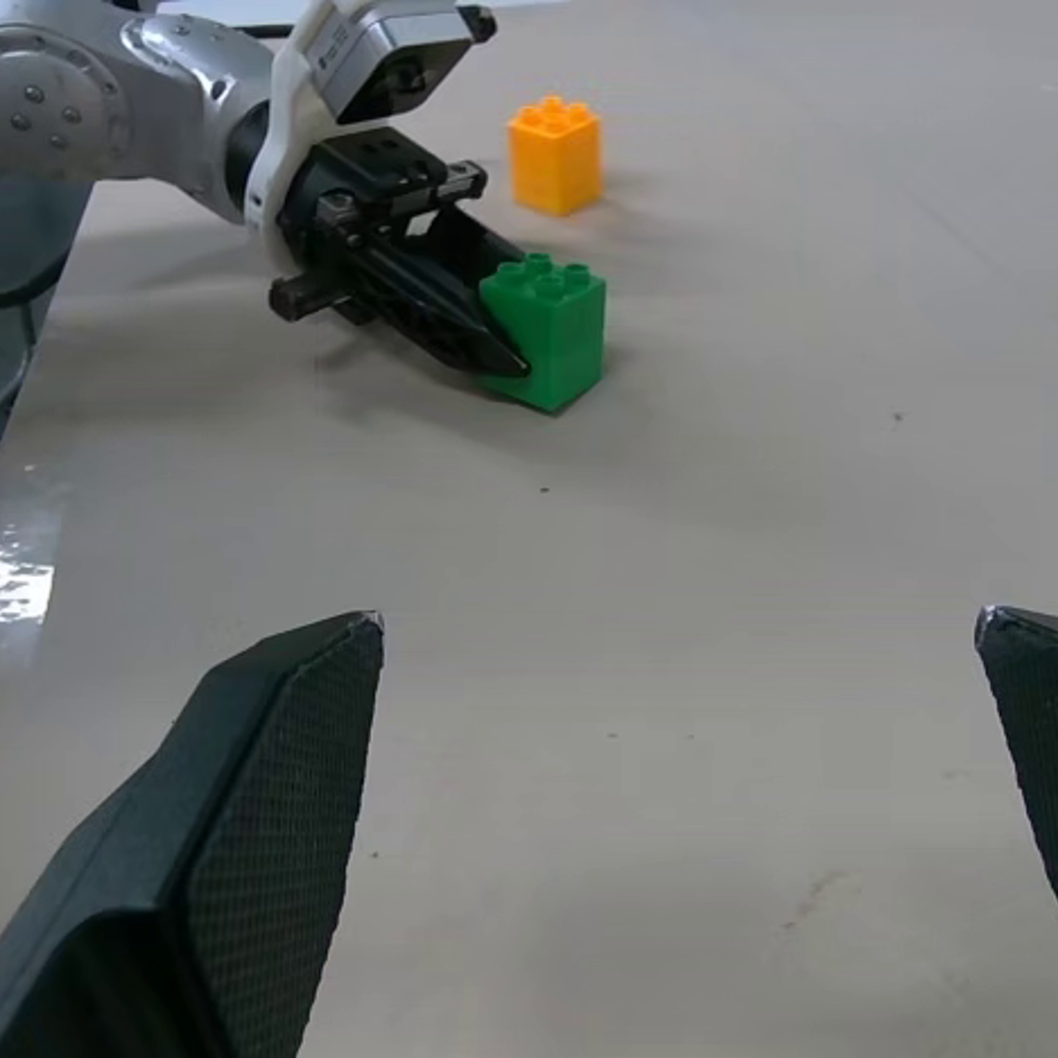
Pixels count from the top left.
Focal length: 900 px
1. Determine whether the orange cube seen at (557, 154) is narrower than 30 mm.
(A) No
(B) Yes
(A) No
